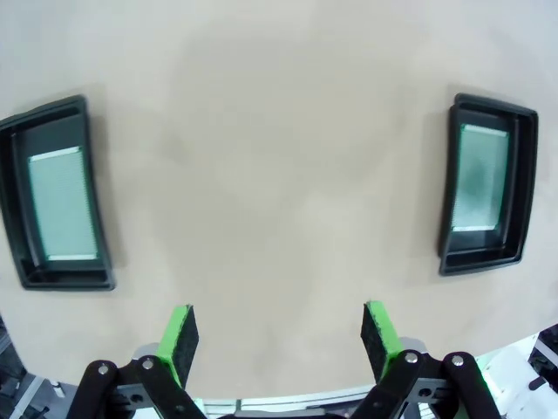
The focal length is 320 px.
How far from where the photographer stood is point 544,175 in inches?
12.54

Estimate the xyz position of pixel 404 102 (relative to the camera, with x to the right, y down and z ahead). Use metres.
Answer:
(0.125, -0.110, 0.284)

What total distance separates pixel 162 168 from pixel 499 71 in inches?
15.44

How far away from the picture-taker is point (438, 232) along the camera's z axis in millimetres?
324

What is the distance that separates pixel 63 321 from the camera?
31.8 cm

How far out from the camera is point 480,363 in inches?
21.99

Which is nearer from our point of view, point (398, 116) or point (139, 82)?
point (139, 82)

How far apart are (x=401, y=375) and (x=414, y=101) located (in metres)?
0.276

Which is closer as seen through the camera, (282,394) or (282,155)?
(282,155)

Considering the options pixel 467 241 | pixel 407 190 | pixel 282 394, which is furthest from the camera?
pixel 282 394

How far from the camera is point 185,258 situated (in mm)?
308

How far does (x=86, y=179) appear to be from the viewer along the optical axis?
251 mm

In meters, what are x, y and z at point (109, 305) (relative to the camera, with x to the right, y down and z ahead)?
(-0.196, 0.106, 0.316)

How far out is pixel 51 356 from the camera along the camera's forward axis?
0.332 m

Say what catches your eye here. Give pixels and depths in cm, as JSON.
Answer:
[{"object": "tray", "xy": [17, 262], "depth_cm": 26.2}]

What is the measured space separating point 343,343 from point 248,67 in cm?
32.1

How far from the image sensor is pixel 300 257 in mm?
318

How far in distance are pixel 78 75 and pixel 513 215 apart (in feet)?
1.714
